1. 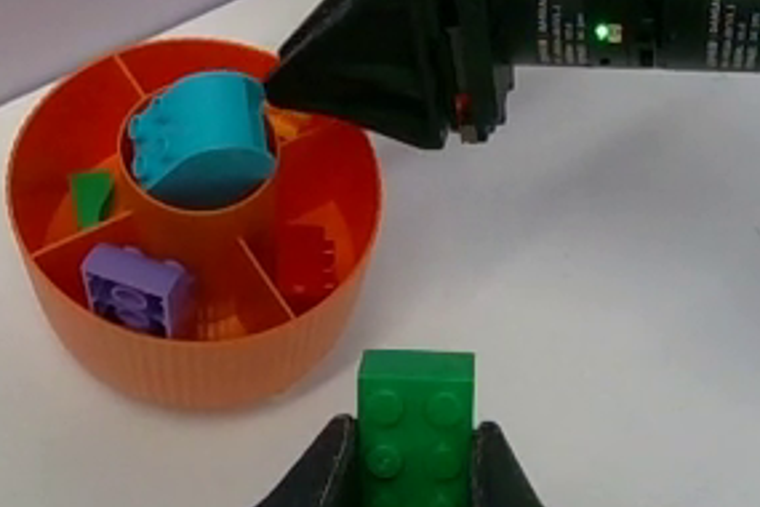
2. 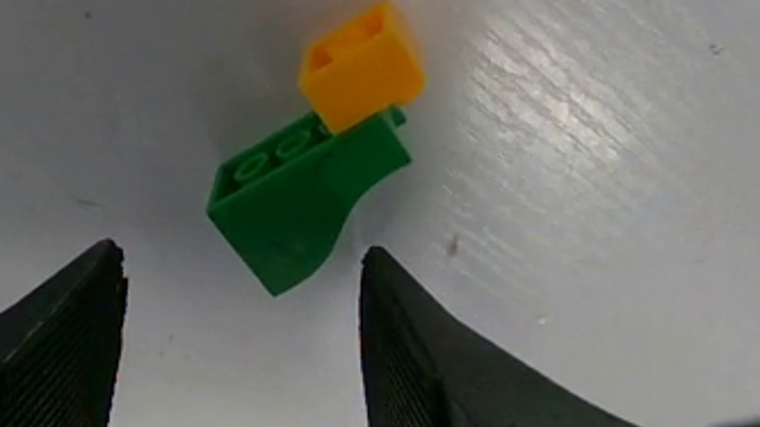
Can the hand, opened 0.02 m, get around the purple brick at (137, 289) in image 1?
no
